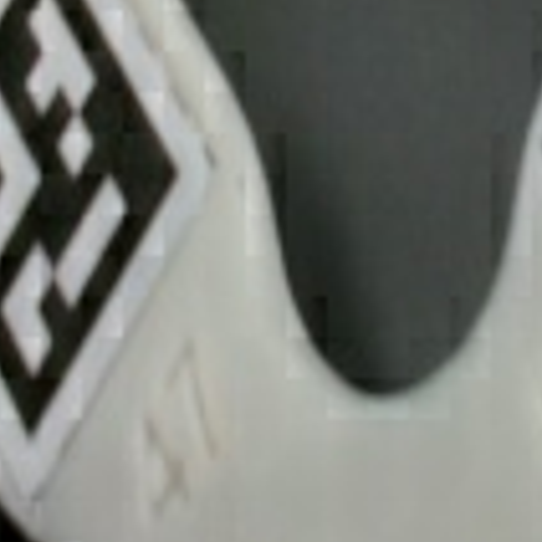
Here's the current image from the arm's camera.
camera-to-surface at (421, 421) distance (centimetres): 6.6
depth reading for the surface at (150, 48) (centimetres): 7.5
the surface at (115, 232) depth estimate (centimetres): 7.4
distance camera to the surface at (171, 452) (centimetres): 7.1
